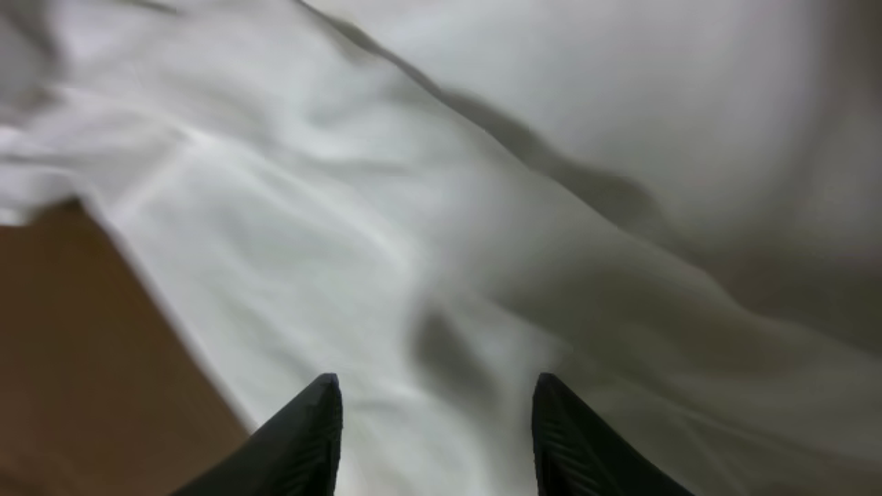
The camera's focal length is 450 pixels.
Operator: gap between jaw tips and the cloth at (463, 197)? Answer in a sentence.
Robot: Distance is 5.6cm.
